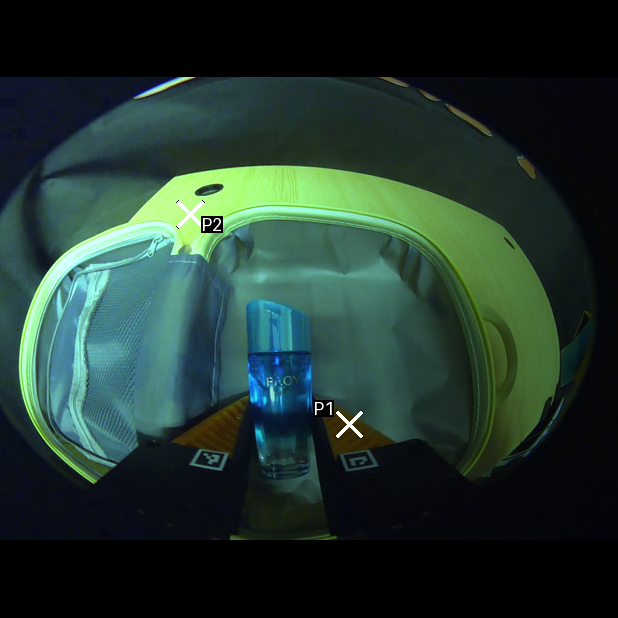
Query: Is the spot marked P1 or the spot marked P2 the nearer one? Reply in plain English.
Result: Between the spot marked P1 and the spot marked P2, the one more in the foreground is the spot marked P1.
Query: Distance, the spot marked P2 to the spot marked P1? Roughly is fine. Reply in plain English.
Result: The actual distance between the spot marked P2 and the spot marked P1 is close to 0.37 m.
